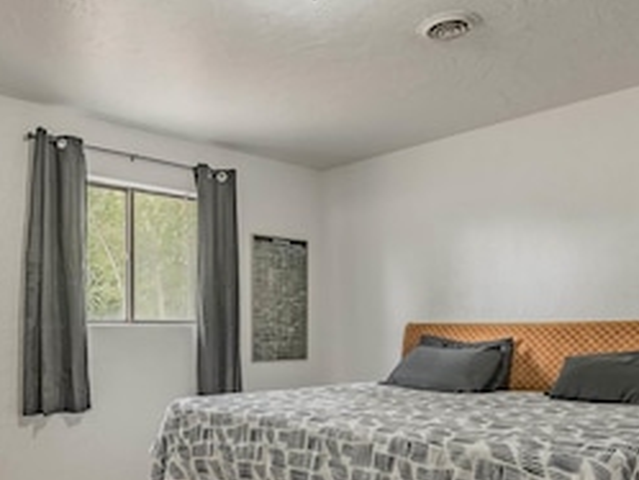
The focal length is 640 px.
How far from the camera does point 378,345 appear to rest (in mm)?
4928

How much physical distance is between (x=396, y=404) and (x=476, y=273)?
1.72 m

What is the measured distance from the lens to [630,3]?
3.00m

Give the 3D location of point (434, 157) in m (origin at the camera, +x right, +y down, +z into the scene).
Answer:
(0.76, -0.53, 4.80)

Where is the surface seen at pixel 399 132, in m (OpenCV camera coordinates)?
(0.48, -0.67, 4.55)

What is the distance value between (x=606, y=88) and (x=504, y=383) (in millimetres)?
1728

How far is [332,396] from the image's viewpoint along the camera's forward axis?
321cm

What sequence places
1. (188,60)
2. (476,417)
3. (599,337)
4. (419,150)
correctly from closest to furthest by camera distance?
(476,417) < (188,60) < (599,337) < (419,150)

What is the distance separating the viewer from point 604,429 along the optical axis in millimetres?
2347

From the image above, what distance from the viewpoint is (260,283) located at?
15.9 ft

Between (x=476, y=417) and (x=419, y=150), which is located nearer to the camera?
(x=476, y=417)

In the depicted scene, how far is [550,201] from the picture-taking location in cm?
421

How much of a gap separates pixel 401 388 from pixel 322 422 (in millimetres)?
1520

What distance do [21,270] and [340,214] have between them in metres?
2.65

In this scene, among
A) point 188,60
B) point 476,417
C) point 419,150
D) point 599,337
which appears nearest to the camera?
point 476,417

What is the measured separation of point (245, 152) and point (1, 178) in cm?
186

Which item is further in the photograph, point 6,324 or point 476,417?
point 6,324

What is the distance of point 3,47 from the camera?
9.67 ft

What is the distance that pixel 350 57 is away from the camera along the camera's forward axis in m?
3.32

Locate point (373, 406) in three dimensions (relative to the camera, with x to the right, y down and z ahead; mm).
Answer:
(224, 763, 2842)

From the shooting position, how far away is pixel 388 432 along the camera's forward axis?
2115 millimetres

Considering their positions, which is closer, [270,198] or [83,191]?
[83,191]

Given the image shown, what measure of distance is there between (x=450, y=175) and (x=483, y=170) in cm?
25
